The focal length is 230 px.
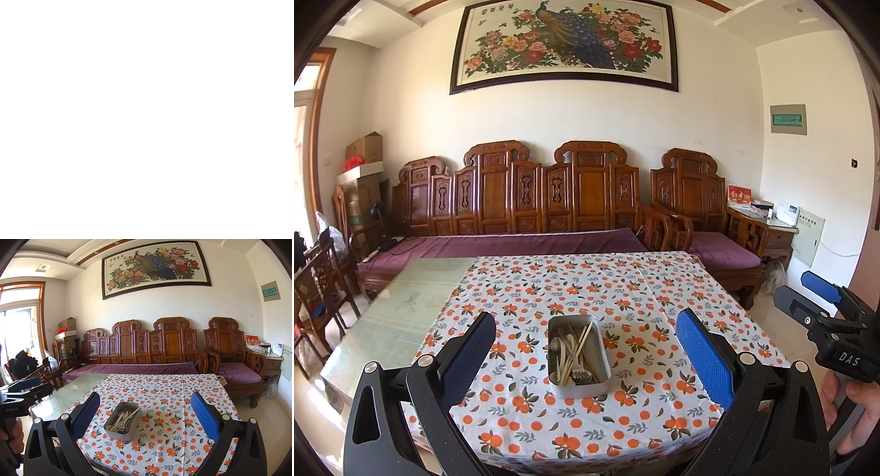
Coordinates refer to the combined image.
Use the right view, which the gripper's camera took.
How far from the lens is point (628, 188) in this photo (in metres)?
1.588

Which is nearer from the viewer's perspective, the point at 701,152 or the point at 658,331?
the point at 658,331

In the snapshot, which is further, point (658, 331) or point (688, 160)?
point (688, 160)

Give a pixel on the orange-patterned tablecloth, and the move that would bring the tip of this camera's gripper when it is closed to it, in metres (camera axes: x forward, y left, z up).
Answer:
(642,293), offset (0.603, -0.188, -0.114)

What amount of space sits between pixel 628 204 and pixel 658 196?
25.1 centimetres

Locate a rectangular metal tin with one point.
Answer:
(579, 385)

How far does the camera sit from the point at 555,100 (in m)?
1.376

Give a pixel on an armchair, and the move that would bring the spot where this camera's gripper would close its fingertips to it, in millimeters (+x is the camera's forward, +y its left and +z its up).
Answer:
(715,234), offset (1435, -1015, 147)

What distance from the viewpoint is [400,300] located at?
605 millimetres

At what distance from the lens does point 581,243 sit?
54.53 inches

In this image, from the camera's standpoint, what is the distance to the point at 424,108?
1.235m

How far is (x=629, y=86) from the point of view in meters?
1.360

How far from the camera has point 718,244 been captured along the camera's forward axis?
54.19 inches

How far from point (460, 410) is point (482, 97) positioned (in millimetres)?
1859

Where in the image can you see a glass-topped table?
(404, 308)

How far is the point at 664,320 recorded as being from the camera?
60.4 cm

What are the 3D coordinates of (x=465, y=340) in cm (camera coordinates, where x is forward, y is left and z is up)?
(8.3, 5.3, -4.0)

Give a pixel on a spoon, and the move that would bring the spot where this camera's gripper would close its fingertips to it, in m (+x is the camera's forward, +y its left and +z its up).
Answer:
(555,344), offset (0.371, 0.075, -0.194)

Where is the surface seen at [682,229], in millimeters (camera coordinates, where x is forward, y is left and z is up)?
(1245, -565, 112)

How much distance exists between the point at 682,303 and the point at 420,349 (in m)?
0.800

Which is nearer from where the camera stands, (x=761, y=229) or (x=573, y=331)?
(x=573, y=331)

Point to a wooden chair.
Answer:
(320,289)

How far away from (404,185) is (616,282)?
191.0 cm
